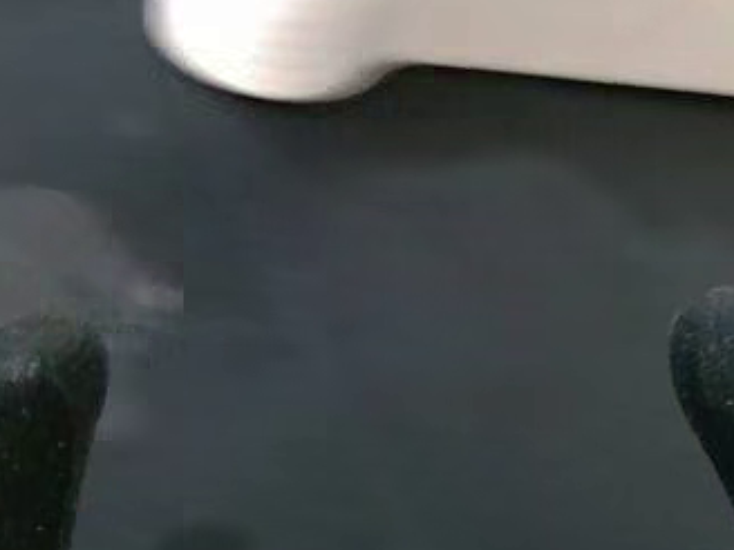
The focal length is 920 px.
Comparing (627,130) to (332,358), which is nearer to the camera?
(332,358)

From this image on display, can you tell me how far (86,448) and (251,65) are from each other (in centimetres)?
12.4

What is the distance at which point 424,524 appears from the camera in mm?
145

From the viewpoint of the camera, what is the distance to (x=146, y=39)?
20.2 centimetres

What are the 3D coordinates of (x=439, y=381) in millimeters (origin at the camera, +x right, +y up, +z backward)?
(13, -19, -164)

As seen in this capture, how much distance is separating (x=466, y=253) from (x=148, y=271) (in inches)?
2.49

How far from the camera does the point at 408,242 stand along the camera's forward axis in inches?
7.28

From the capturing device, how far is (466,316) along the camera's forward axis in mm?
177

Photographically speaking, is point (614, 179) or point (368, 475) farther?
point (614, 179)

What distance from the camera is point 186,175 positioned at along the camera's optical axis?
0.181 metres

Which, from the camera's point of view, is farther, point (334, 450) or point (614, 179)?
point (614, 179)

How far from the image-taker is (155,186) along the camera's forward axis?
0.583 feet

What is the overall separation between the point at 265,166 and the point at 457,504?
7.9cm

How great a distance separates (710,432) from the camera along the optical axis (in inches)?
3.70

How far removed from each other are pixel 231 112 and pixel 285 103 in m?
0.013

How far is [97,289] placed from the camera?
159mm

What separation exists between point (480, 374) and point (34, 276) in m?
0.080

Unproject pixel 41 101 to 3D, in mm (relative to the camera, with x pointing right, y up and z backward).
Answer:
(-67, 36, -185)

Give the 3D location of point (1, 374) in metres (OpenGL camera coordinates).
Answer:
(-0.032, -0.009, -0.079)

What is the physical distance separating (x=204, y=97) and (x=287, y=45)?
0.071 feet

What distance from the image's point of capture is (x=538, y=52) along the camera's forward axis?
0.223m
